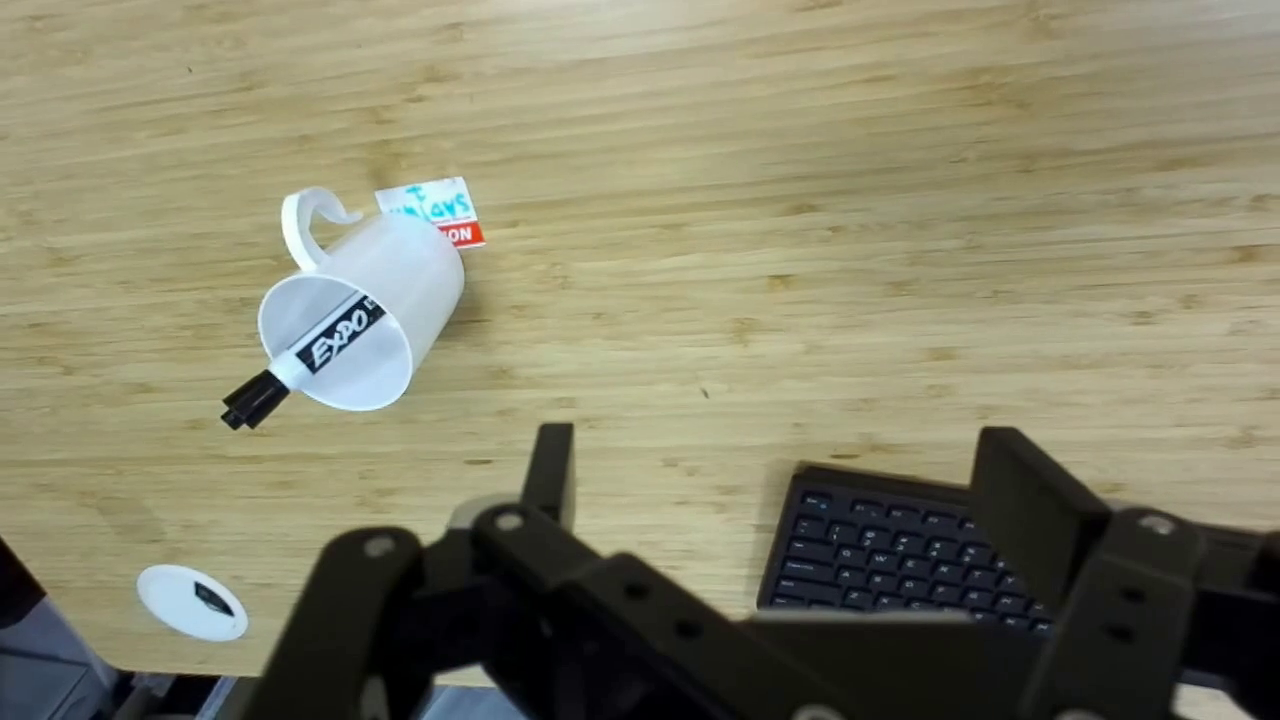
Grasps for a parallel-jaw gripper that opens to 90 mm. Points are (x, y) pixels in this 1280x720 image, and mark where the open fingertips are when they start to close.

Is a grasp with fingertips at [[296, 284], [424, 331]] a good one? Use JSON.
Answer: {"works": false, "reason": "too_narrow"}

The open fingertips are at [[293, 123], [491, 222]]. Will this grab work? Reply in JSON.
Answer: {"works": false, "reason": "misses"}

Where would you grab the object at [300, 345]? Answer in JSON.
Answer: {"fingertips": [[268, 269], [451, 345]]}

